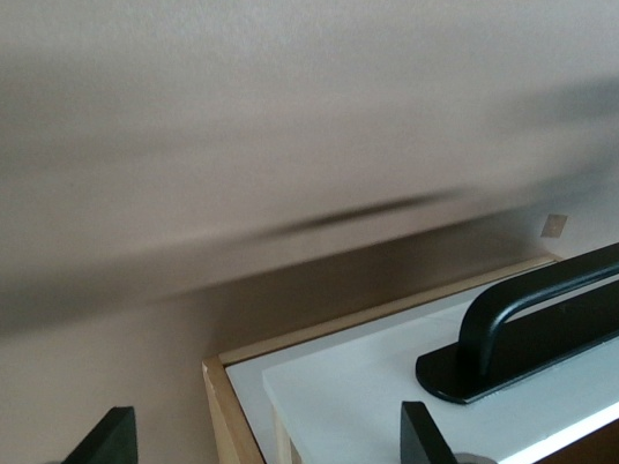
- Pixel (427, 72) further away than pixel (594, 412)?
- Yes
- Looking at this photo, would you say pixel (185, 268) is nearer to the camera than pixel (74, 169)?
- No
- Which has the larger distance to the camera, pixel (598, 329) or pixel (53, 251)? Use a full sentence.
- Comparing pixel (53, 251) and pixel (598, 329), the more distant object is pixel (53, 251).
- i need the depth for pixel (31, 186)
Use a full sentence.
- Looking through the camera, pixel (31, 186) is about 22.5 cm away.
